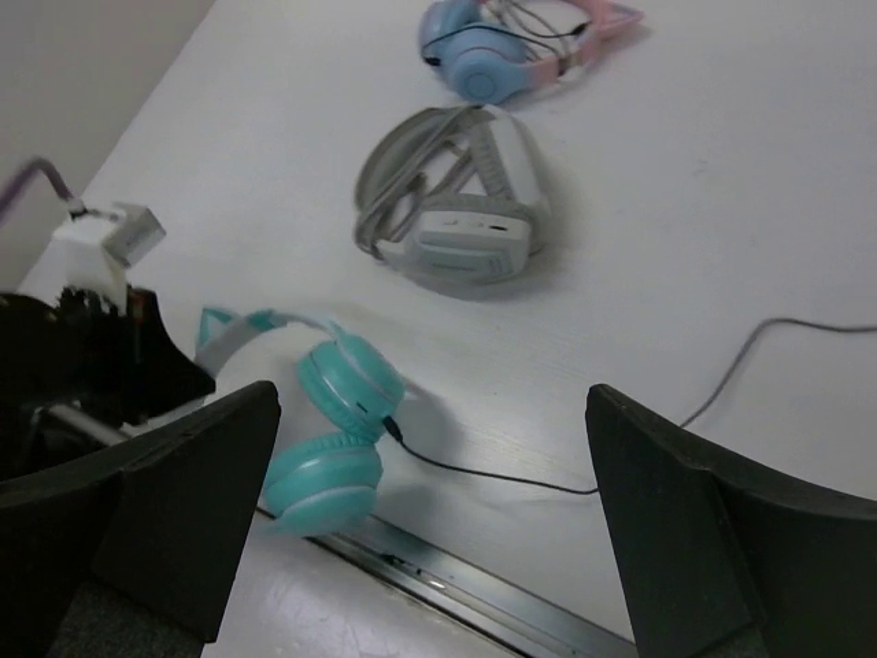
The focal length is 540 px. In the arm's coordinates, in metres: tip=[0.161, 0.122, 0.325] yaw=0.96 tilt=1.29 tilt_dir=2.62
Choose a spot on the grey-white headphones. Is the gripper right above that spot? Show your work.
Grey-white headphones: pixel (467, 239)
Where the gripper would land: (567, 501)
Gap right in the picture ≈ -0.056 m
Gap up in the picture ≈ 0.201 m
Picture right, in the arm's axes = (cos(yaw), sin(yaw)) = (cos(0.96), sin(0.96)) = (0.574, 0.819)
Picture up, in the arm's axes = (-sin(yaw), cos(yaw)) = (-0.819, 0.574)
Move = gap right × picture right + gap up × picture up = -0.056 × (0.574, 0.819) + 0.201 × (-0.819, 0.574) = (-0.197, 0.070) m
Target = tip + move = (0.161, 0.122) + (-0.197, 0.070) = (-0.036, 0.192) m
Distance to move = √((-0.197)² + 0.070²) = 0.209 m
Lined up (within 0.02 m)? 0.209 ≥ 0.02, so no
